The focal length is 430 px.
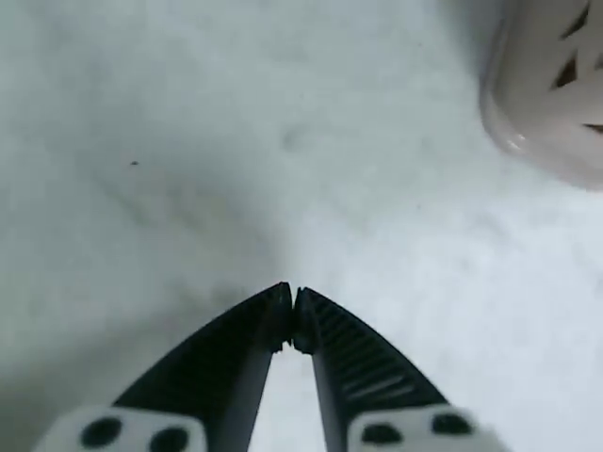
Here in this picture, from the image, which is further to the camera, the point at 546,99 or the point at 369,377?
the point at 546,99

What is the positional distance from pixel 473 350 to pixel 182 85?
156 millimetres

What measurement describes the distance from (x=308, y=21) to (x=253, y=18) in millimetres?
21

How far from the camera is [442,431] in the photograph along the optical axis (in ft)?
0.252

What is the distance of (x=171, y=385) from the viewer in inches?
3.53

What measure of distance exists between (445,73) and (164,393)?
15.8 cm

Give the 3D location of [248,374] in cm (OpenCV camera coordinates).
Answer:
(-1.1, 3.5, 9.8)

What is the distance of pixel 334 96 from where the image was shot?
0.549ft

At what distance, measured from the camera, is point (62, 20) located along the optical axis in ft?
0.485

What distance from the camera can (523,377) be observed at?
18.3cm

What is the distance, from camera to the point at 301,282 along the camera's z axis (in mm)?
164

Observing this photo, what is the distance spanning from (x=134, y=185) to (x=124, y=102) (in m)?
0.029

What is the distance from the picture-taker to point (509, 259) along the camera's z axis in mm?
183

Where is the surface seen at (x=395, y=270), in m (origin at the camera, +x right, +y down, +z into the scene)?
(0.040, 0.020, 0.172)

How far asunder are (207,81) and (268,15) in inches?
1.38

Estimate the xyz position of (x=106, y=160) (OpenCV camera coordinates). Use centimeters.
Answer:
(-6.6, -2.1, 15.0)

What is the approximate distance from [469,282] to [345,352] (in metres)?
0.100

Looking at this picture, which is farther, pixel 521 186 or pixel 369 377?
pixel 521 186

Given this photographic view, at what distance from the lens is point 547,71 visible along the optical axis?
0.158 m

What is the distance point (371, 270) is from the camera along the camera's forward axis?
170 millimetres
